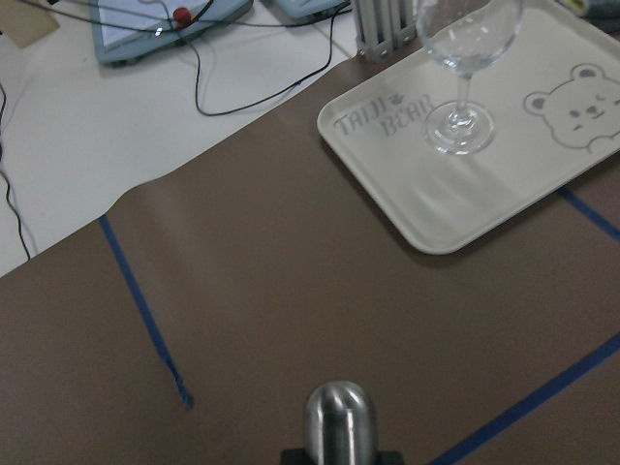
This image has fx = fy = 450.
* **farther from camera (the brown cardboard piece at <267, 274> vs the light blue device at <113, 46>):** The light blue device.
